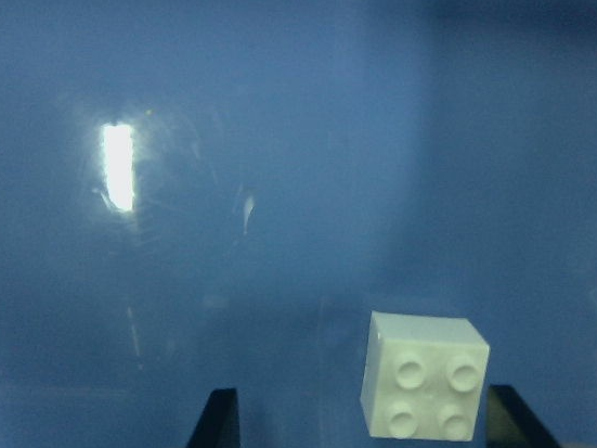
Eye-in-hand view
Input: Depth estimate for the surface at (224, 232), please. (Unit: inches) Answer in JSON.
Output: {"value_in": 6.1}
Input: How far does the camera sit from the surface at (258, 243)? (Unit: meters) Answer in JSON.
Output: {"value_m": 0.155}
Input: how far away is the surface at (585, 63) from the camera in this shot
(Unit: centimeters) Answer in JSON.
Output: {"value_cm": 14.7}
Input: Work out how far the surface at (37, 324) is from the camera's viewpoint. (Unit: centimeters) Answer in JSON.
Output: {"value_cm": 15.8}
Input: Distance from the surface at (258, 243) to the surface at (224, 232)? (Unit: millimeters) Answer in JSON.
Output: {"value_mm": 11}
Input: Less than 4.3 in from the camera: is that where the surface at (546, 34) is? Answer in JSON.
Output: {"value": false}
